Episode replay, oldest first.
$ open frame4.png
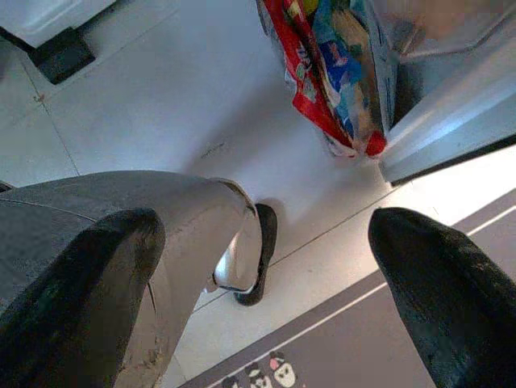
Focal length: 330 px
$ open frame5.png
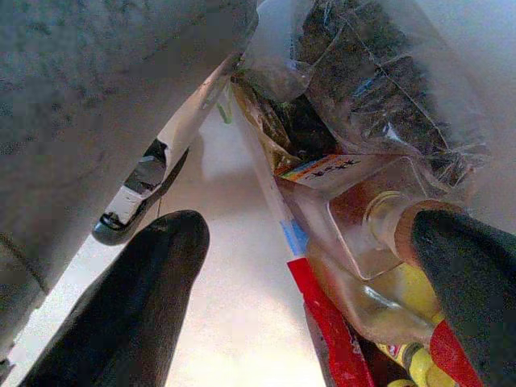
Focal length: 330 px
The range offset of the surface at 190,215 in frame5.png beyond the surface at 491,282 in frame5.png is 0.9 inches.
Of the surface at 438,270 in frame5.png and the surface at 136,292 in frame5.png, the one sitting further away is the surface at 438,270 in frame5.png.
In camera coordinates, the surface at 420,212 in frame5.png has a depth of 3.8 inches.
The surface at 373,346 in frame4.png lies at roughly 23.6 inches from the camera.
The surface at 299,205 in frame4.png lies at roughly 24.1 inches from the camera.
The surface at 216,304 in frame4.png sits 25.0 inches from the camera.
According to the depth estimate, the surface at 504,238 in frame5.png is 2.8 inches from the camera.
